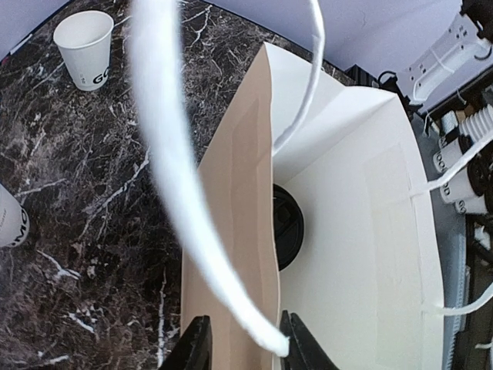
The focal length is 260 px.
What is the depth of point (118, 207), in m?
0.329
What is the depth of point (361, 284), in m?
0.184
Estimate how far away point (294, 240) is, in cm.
25.1
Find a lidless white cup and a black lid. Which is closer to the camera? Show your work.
Lidless white cup: at (82, 35), depth ~ 31.4 cm
Black lid: at (288, 216), depth ~ 25.4 cm
Comparison: 25.4 < 31.4
Closer to the camera: black lid
